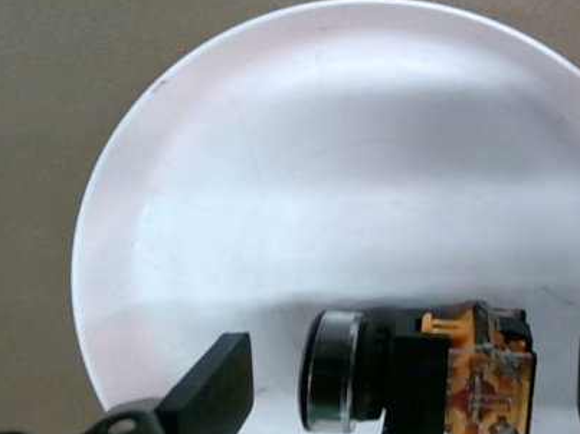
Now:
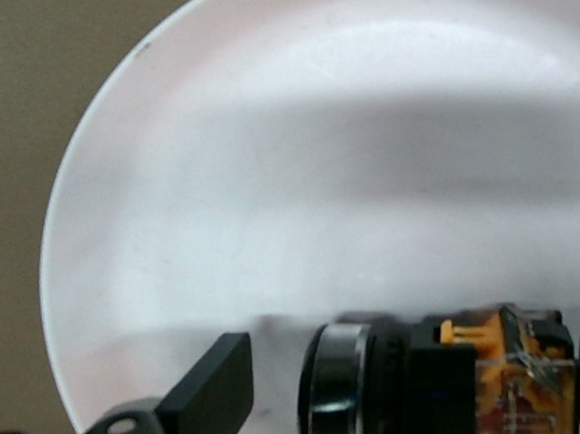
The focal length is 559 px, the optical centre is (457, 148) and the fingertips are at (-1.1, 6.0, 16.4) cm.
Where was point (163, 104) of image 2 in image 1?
[175, 128]
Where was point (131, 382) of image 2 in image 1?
[145, 361]
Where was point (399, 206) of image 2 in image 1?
[379, 214]
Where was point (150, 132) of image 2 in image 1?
[164, 152]
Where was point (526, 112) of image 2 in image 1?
[485, 137]
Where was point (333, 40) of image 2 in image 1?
[321, 75]
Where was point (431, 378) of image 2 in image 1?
[411, 361]
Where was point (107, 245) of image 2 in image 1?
[126, 246]
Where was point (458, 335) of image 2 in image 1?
[436, 326]
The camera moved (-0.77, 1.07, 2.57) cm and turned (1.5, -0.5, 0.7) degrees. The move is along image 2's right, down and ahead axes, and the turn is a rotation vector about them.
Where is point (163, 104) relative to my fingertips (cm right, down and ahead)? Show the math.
In image 1: (175, 128)
Lens distortion: small
Corrected for the turn = (175, 128) rotated by (-1.5, 0.5, -0.7) degrees = (181, 146)
Shift in y = 146 - 104 = 42 px
Pixels from centre = 146 - 148 = -2 px
Depth = (focal length * move down - pixels from centre * move ahead) / shift = (559 * 1.07 - (-2) * 2.57) / 42 = (598.13 - (-5.14)) / 42 = 603.27 / 42 = 14.4 cm
Right of the camera = (x - centre x) * depth / focal length = (163 - 457) * 14.4 / 559 = -7.6 cm
Down from the camera = (y - centre y) * depth / focal length = (104 - 148) * 14.4 / 559 = -1.1 cm
From the fingertips = (right, down, depth) - fingertips = (-7.6, -1.1, 14.4) - (-1.1, 6.0, 16.4) = (-6.5, -7.1, -2.0) cm
Would the fingertips close on that exact spot? no
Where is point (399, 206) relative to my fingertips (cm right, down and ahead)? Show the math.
In image 1: (379, 214)
Lens distortion: small
Corrected for the turn = (379, 214) rotated by (-1.5, 0.5, -0.7) degrees = (385, 230)
Shift in y = 230 - 206 = 24 px
Pixels from centre = 230 - 148 = 82 px
Depth = (focal length * move down - pixels from centre * move ahead) / shift = (559 * 1.07 - 82 * 2.57) / 24 = (598.13 - 210.74) / 24 = 387.39 / 24 = 16.1 cm
Right of the camera = (x - centre x) * depth / focal length = (399 - 457) * 16.1 / 559 = -1.7 cm
Down from the camera = (y - centre y) * depth / focal length = (206 - 148) * 16.1 / 559 = 1.7 cm
From the fingertips = (right, down, depth) - fingertips = (-1.7, 1.7, 16.1) - (-1.1, 6.0, 16.4) = (-0.6, -4.3, -0.3) cm
Would the fingertips close on that exact spot? no
